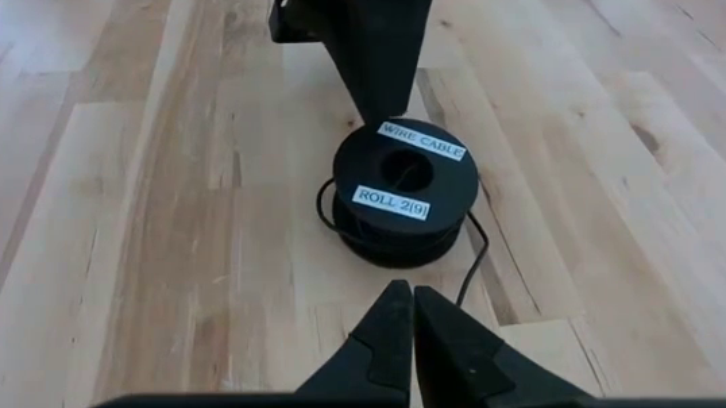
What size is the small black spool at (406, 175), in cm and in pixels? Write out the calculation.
Physical size ≈ 7.3 cm
Edges: (366, 258), (431, 124)
Apparent size = √((431 − 366)² + (258 − 124)²) = 149 px
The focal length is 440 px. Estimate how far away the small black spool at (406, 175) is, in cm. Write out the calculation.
Distance = focal length × physical size / apparent size = 440 × 7.3 / 149 = 21.6 cm
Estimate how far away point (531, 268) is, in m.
0.21
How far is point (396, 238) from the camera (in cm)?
19.1
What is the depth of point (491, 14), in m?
0.36
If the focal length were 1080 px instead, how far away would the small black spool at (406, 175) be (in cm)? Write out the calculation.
Distance = focal length × physical size / apparent size = 1080 × 7.3 / 149 = 52.9 cm
